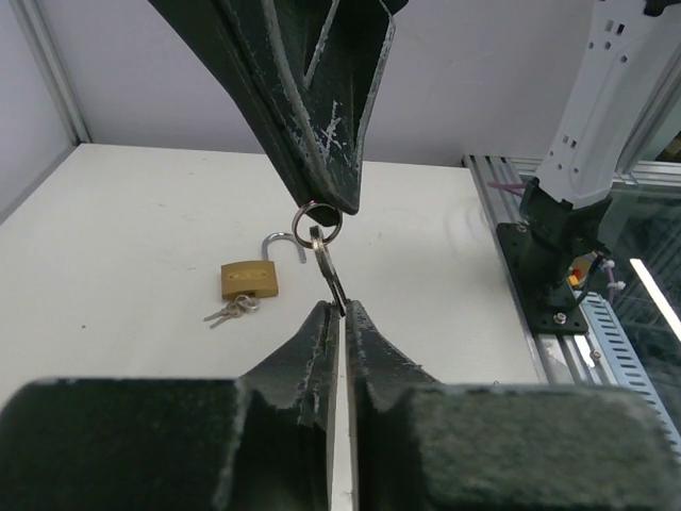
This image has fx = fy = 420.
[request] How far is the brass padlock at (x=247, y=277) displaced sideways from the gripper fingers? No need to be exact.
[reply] 0.12 metres to the left.
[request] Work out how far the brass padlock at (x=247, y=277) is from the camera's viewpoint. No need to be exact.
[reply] 0.51 metres.
